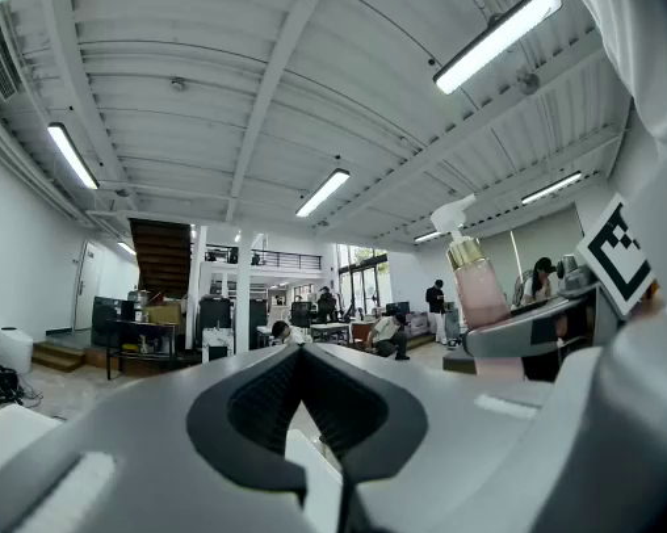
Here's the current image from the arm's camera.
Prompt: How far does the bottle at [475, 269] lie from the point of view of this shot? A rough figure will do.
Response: It's 7 in away.

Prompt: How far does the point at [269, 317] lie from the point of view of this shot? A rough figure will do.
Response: It's 145 in away.

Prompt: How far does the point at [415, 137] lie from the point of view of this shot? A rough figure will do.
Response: It's 75 in away.

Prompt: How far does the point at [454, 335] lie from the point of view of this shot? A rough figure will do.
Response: It's 197 in away.

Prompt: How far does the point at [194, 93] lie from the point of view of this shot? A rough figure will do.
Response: It's 41 in away.

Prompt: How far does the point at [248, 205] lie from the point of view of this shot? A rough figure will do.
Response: It's 121 in away.

